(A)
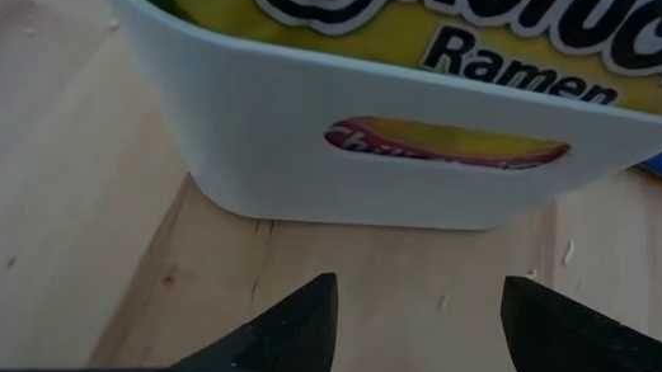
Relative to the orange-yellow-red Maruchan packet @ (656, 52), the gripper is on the left.
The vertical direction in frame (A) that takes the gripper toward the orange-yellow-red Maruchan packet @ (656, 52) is up.
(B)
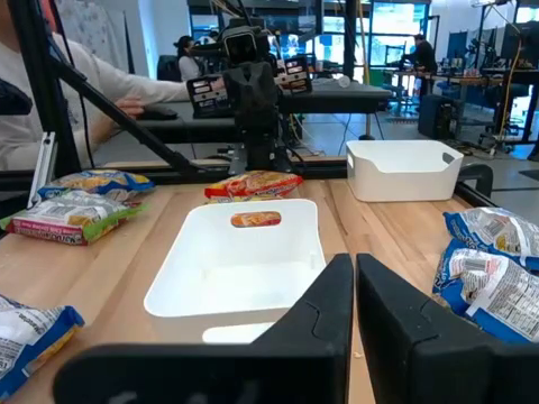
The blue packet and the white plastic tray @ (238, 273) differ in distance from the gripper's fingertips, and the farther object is the blue packet.
